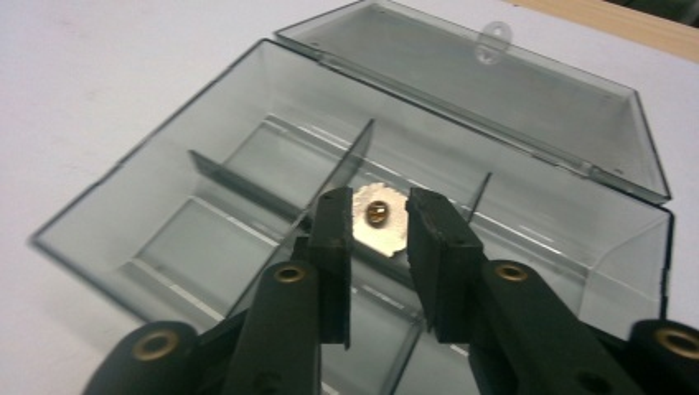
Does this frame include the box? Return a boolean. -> True
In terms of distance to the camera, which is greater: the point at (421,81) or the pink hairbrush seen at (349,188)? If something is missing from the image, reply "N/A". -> N/A
